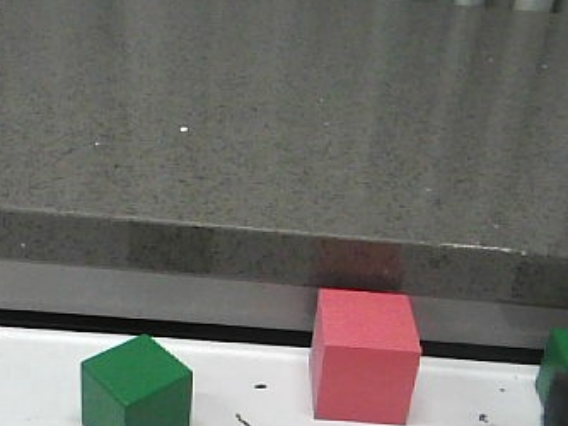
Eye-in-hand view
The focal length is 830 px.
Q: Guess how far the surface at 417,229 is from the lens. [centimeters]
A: Approximately 56.5 centimeters
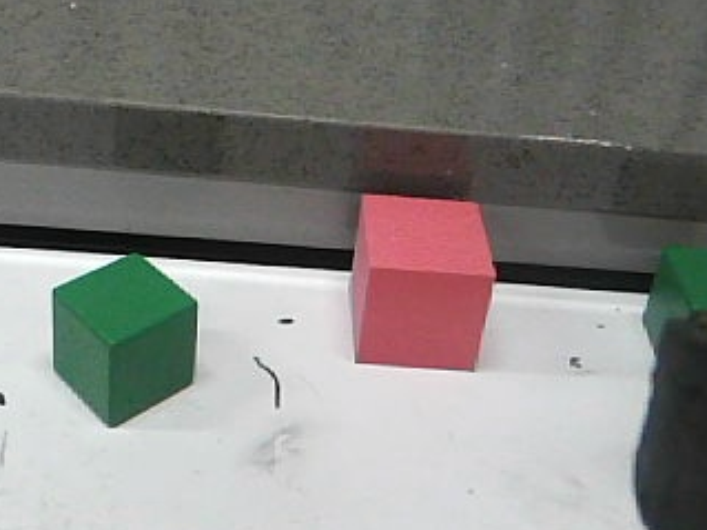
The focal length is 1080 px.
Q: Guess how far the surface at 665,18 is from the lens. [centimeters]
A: Approximately 69.8 centimeters
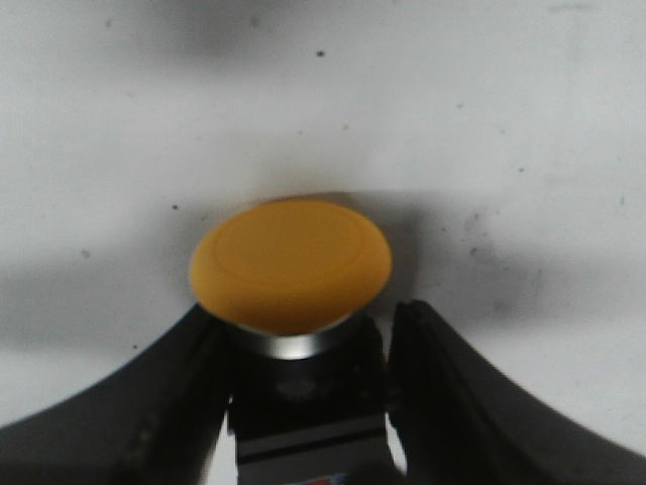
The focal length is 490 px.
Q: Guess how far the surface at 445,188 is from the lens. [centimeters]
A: Approximately 11.2 centimeters
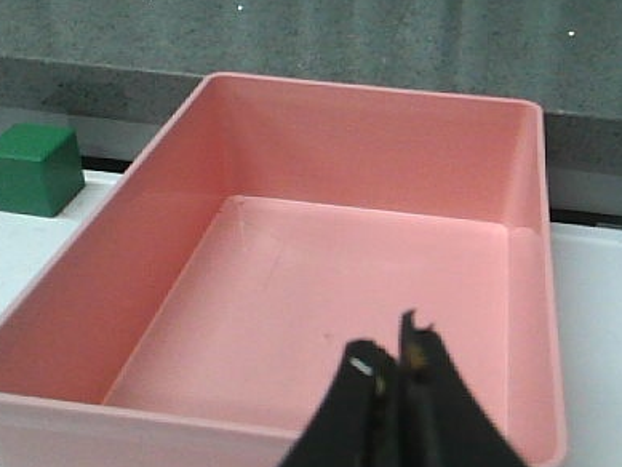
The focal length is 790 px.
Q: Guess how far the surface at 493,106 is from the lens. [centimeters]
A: Approximately 53.1 centimeters
